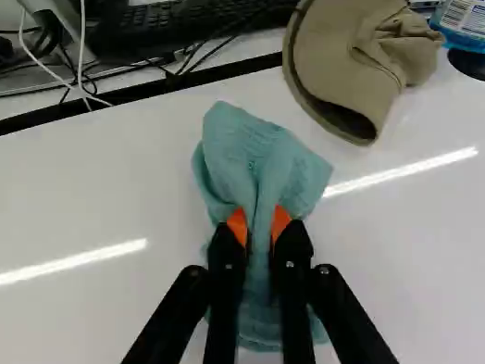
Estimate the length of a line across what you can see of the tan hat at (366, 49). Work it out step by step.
Actual size: about 21.1 cm
Opposite edges: (294, 96), (420, 16)
Apparent size = sqrt((420 - 294)^2 + (96 - 16)^2) = 149 px
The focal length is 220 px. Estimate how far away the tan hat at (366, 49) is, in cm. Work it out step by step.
Distance = focal length * actual size / apparent size = 220 * 21.1 / 149 = 31.2 cm
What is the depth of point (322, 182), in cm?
17.3
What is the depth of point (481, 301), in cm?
17.1
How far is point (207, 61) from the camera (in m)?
0.339
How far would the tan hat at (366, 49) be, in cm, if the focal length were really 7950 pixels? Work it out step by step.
Distance = focal length * actual size / apparent size = 7950 * 21.1 / 149 = 1125.8 cm
